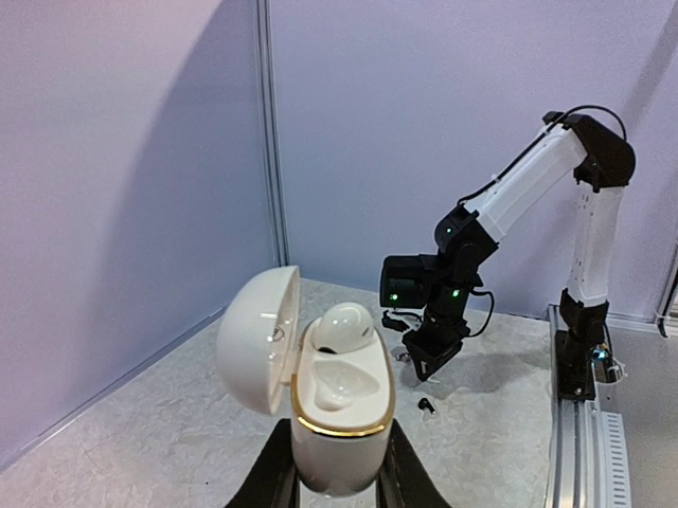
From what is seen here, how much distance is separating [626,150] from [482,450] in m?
0.450

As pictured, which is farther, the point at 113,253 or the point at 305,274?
the point at 305,274

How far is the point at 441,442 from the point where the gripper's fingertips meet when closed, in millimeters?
441

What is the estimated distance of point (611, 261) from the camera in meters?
0.633

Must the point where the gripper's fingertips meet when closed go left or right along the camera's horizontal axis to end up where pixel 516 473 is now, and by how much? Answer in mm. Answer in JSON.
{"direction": "right", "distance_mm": 237}

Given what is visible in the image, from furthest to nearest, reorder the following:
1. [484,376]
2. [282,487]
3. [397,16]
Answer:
[397,16] > [484,376] > [282,487]

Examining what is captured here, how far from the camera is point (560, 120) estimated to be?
1.311 feet

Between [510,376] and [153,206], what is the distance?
73.5cm

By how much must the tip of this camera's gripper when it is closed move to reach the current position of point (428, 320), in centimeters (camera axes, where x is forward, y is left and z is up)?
(40.8, -13.2, -5.0)

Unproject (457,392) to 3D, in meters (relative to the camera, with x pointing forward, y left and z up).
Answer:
(0.536, -0.197, -0.234)

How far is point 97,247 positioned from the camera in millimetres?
544

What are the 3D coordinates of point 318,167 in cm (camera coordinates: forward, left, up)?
(90.8, 4.6, 20.7)

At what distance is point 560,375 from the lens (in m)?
0.517

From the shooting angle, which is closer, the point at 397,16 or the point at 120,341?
the point at 120,341

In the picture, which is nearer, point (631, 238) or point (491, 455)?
point (491, 455)

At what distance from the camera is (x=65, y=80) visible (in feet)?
1.407

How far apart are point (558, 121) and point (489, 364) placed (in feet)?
1.391

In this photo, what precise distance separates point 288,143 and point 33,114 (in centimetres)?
63.4

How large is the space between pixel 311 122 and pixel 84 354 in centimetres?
73.1

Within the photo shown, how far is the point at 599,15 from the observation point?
474 mm

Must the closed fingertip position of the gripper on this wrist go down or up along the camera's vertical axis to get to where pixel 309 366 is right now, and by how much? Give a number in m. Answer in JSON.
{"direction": "up", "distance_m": 0.027}

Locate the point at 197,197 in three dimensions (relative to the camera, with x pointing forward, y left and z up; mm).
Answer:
(750, 305, 113)

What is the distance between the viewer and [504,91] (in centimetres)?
63.4

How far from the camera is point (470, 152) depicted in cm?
71.5

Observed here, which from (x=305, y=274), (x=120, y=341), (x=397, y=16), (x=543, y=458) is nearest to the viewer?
(x=543, y=458)

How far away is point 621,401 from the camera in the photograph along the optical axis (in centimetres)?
43.6

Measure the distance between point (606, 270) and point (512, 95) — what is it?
1.294ft
